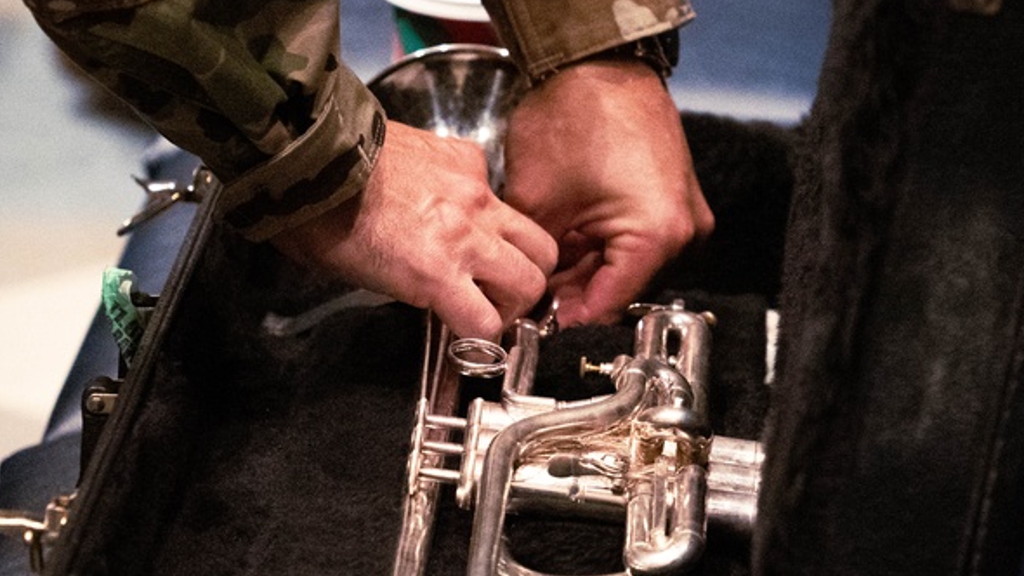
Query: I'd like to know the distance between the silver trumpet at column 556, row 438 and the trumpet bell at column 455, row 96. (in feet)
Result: 1.3
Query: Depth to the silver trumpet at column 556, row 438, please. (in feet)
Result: 5.4
